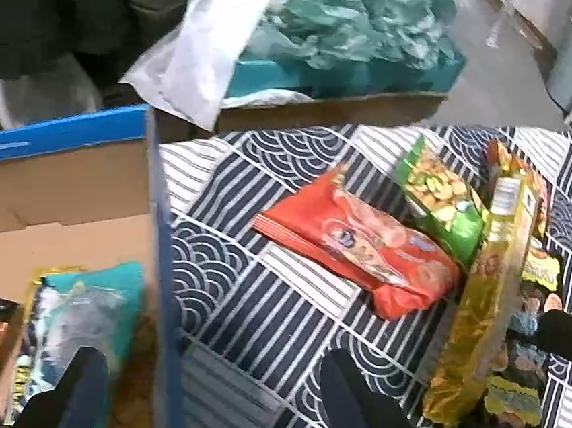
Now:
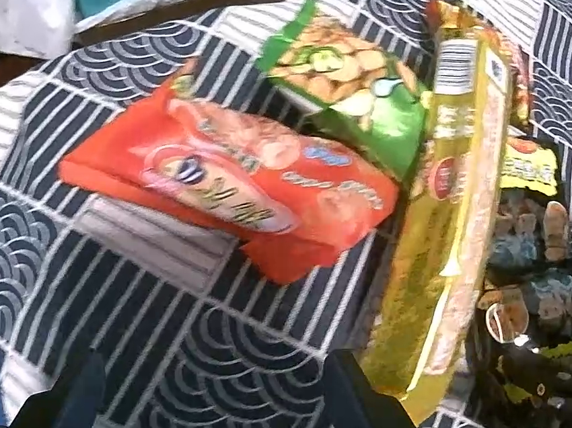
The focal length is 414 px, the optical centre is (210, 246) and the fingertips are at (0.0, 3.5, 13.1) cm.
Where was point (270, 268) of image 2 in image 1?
[386, 308]
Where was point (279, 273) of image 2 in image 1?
[391, 312]
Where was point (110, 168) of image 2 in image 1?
[296, 227]
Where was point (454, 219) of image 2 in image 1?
[493, 292]
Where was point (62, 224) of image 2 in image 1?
[251, 258]
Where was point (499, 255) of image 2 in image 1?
[512, 322]
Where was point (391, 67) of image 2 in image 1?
[469, 193]
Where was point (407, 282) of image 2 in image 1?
[462, 329]
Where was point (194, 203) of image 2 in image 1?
[352, 260]
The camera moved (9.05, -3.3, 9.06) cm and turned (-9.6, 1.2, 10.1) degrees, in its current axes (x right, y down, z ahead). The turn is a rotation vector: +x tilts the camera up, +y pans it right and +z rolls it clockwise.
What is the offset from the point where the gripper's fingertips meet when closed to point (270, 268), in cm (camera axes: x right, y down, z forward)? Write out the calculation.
In image 1: (386, 308)
Lens distortion: too large to triangulate
Depth ≈ 17.4 cm
Right of the camera = (x - centre x) × depth / focal length = (270 - 210) × 17.4 / 414 = 2.5 cm
Down from the camera = (y - centre y) × depth / focal length = (268 - 246) × 17.4 / 414 = 0.9 cm
Offset = (right, down, depth) - fingertips = (2.5, 0.9, 17.4) - (0.0, 3.5, 13.1) = (2.5, -2.6, 4.3) cm
Between the fingers? no
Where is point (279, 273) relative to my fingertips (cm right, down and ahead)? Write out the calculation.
In image 1: (391, 312)
Lens distortion: too large to triangulate
Depth ≈ 17.4 cm
Right of the camera = (x - centre x) × depth / focal length = (279 - 210) × 17.4 / 414 = 2.9 cm
Down from the camera = (y - centre y) × depth / focal length = (273 - 246) × 17.4 / 414 = 1.1 cm
Offset = (right, down, depth) - fingertips = (2.9, 1.1, 17.4) - (0.0, 3.5, 13.1) = (2.9, -2.4, 4.3) cm
Between the fingers? no
